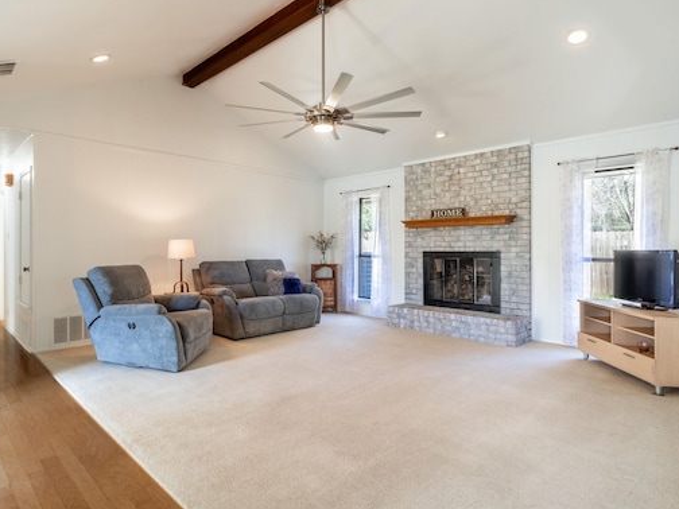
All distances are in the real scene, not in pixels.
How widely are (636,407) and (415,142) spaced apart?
4247mm

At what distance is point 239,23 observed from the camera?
4.26 metres

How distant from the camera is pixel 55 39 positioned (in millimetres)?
3131

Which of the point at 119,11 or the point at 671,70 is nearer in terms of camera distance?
the point at 119,11

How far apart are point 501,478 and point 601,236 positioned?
3.90 m

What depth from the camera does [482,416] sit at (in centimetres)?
297

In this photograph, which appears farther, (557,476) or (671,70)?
(671,70)

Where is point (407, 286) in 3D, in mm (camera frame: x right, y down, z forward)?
(1117, 535, 6844)

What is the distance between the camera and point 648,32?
365 centimetres

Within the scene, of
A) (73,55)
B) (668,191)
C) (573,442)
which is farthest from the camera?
(668,191)

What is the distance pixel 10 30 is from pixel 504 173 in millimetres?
5549

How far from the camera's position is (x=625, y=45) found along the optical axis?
150 inches

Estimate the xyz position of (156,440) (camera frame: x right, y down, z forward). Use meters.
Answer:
(-1.16, 1.19, 2.47)

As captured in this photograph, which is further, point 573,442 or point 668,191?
point 668,191

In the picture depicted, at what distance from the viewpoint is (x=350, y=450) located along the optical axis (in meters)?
2.42

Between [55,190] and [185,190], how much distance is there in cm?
170

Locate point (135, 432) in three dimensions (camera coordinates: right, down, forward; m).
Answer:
(-1.35, 1.18, 2.56)

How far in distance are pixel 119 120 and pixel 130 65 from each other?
3.03 feet

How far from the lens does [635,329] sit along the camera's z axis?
4135mm

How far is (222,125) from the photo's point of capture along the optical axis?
251 inches

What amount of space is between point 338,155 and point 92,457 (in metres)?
5.87

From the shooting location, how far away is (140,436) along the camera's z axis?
2507mm

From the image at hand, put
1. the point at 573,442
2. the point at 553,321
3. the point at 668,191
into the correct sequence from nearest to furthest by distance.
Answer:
the point at 573,442
the point at 668,191
the point at 553,321
